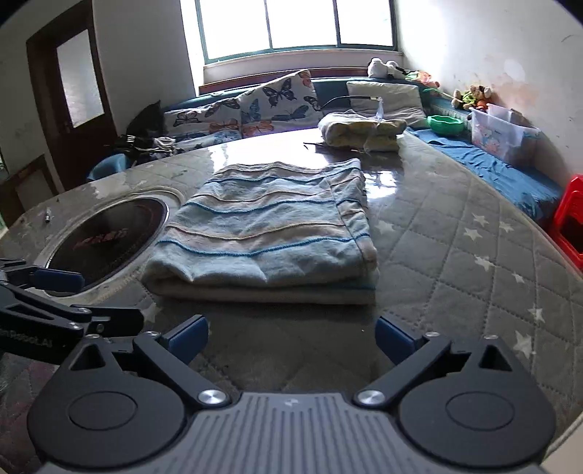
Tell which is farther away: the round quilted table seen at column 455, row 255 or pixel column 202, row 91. pixel column 202, row 91
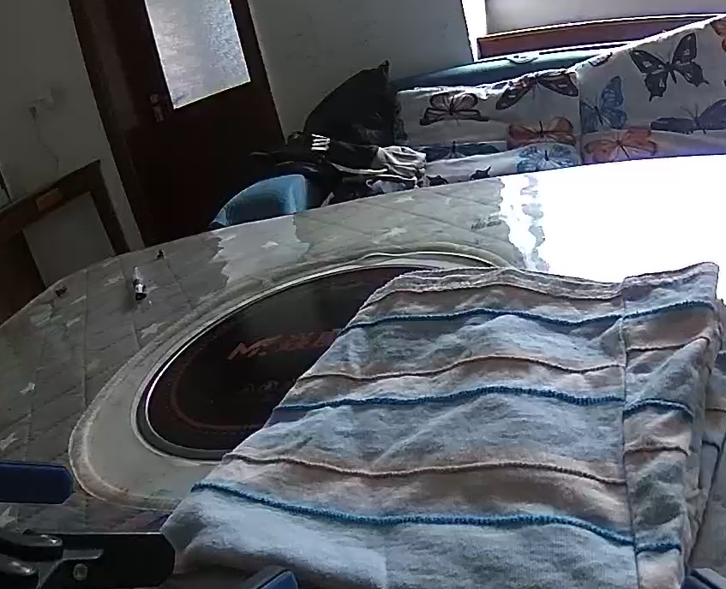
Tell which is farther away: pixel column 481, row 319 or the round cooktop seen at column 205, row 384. round cooktop seen at column 205, row 384
